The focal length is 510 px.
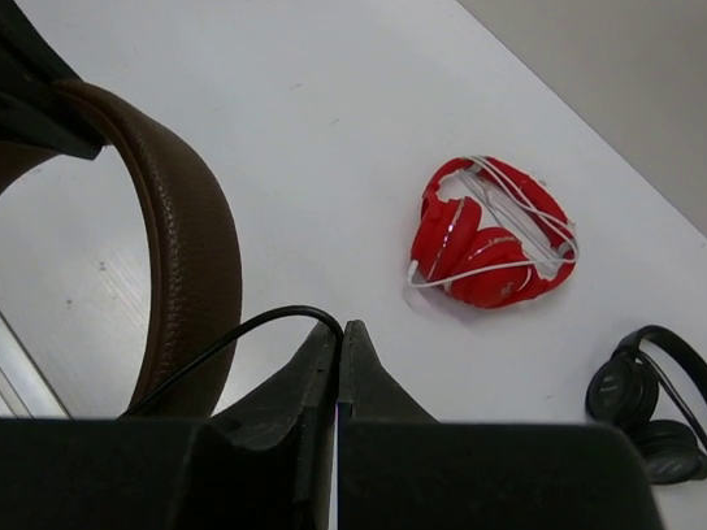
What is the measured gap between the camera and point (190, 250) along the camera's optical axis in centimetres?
14.9

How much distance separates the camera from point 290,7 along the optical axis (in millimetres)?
655

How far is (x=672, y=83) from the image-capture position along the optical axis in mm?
589

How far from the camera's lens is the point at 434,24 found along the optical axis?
71.2 centimetres

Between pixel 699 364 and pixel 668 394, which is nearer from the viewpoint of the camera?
pixel 668 394

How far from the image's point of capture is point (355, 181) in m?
0.558

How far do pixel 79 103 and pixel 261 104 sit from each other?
16.91 inches

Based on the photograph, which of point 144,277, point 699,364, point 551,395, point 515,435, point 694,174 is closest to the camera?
point 515,435

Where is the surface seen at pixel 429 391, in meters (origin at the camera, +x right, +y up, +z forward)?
(0.071, -0.118, 0.473)

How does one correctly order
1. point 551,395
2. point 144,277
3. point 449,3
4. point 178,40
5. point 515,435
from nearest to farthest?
1. point 515,435
2. point 144,277
3. point 551,395
4. point 178,40
5. point 449,3

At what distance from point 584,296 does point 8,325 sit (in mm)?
559

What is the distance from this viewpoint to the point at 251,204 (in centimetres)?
51.5

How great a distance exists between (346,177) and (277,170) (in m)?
0.075

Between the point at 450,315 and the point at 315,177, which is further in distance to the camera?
the point at 315,177

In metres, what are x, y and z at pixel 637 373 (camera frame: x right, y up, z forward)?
(0.262, -0.100, 0.464)

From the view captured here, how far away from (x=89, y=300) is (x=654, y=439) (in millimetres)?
508

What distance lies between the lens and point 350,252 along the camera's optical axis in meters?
0.518

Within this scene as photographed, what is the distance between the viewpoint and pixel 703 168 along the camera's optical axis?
61.4 centimetres

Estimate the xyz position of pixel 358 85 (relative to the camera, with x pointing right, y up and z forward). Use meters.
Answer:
(0.005, 0.220, 0.623)

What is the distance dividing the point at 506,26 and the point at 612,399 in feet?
1.721

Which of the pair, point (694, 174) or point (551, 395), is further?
point (694, 174)

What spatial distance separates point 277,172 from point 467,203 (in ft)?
0.655

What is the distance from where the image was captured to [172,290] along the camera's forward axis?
0.465 ft
